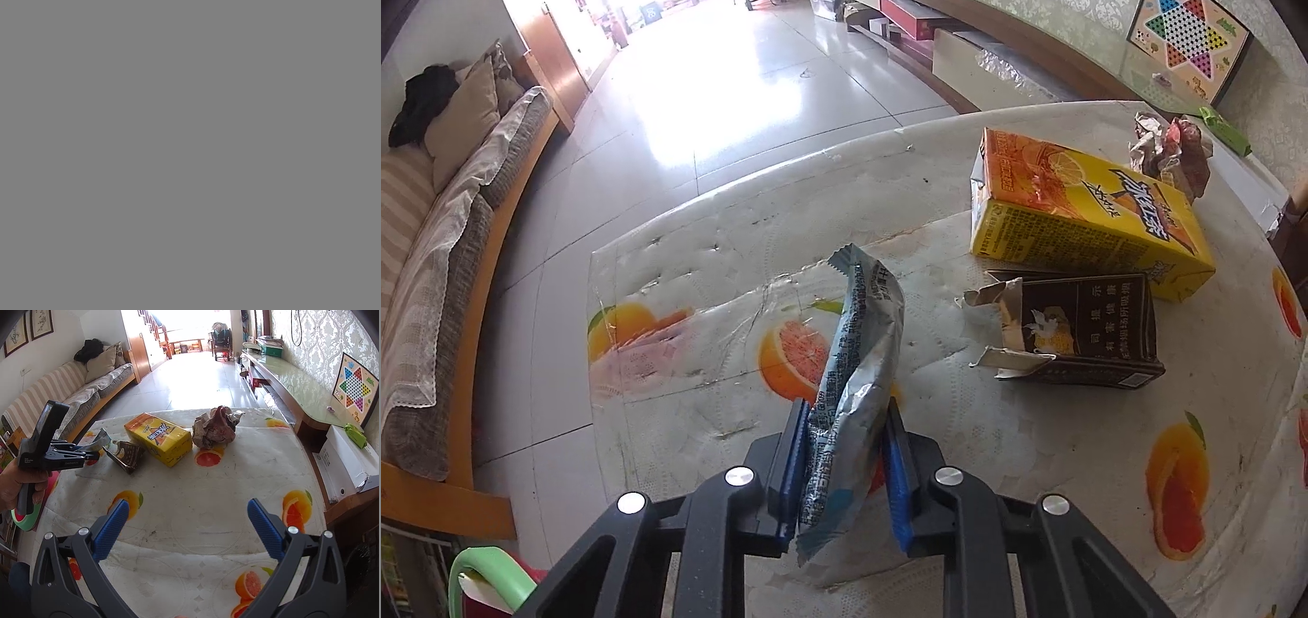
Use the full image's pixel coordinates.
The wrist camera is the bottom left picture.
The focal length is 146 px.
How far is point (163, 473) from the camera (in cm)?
21.9
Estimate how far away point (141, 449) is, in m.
0.226
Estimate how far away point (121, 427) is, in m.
0.331
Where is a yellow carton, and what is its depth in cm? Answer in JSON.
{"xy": [158, 439], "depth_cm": 21.7}
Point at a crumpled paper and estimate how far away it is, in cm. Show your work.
Location: (214, 429)
Edge pixels: (206, 448), (224, 405)
Size in the image = √((224 − 206)² + (448 − 405)²) = 47 px
True size ≈ 7.5 cm
Distance from the camera = focal length × true size ÷ size in the image = 146 × 7.5 ÷ 47 = 23.3 cm
